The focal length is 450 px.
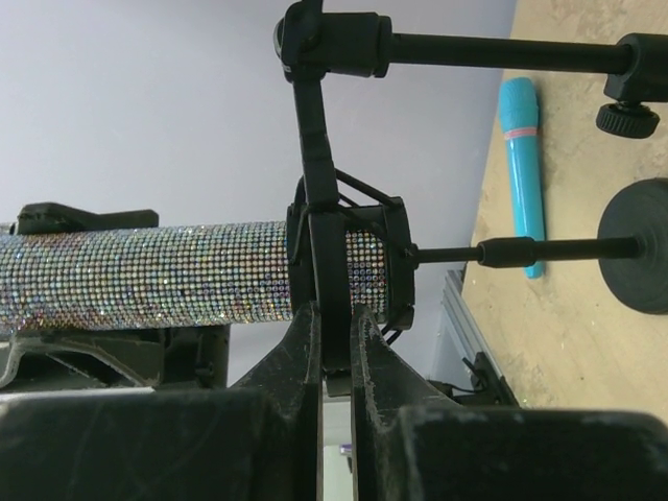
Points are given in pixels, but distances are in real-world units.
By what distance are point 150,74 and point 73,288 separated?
1.907 ft

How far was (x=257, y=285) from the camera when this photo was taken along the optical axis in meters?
0.159

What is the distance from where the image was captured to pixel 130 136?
691 mm

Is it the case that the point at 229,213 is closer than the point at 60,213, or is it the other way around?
the point at 60,213

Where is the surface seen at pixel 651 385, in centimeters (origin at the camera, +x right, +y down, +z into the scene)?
(26.6, 11.3, 36.9)

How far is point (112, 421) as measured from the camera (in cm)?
3.8

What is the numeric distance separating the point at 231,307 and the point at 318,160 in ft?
0.198

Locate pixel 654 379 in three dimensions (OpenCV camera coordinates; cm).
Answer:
(26.6, 10.7, 36.6)

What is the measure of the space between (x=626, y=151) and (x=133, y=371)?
0.421m

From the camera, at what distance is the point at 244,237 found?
0.163m

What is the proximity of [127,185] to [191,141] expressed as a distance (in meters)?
0.131

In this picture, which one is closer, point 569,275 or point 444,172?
point 569,275

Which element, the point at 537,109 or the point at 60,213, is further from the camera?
the point at 537,109

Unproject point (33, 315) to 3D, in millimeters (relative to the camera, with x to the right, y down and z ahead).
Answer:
(-109, 24, 164)

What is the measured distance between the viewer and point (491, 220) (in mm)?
680

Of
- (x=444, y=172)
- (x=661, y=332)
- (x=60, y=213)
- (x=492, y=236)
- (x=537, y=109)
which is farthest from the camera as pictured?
(x=444, y=172)

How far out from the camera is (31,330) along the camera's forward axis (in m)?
0.172

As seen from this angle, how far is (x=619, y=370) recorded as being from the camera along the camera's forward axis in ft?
1.342

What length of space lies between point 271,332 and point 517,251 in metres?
0.624

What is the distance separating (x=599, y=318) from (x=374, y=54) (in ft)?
1.298

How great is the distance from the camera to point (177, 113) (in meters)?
0.678

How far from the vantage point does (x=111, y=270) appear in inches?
6.31

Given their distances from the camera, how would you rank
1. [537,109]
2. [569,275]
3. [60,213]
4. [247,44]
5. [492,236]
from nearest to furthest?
[60,213] → [569,275] → [537,109] → [247,44] → [492,236]
